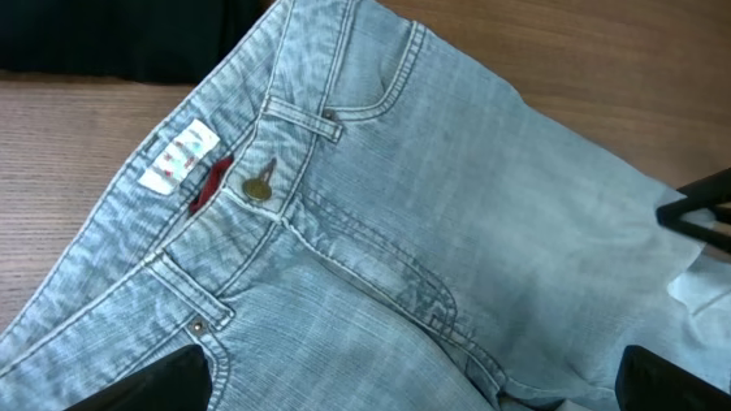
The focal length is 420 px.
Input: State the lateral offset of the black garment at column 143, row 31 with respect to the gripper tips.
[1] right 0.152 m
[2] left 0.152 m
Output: 2
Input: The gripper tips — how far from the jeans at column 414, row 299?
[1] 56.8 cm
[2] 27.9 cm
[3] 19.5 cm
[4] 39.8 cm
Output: 3
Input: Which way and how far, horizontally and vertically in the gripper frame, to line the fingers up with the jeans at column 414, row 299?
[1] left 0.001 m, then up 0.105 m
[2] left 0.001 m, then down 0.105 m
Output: 2
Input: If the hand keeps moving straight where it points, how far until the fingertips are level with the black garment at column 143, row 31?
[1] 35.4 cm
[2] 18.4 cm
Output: 2
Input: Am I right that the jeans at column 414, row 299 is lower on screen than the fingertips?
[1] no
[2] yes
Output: 1
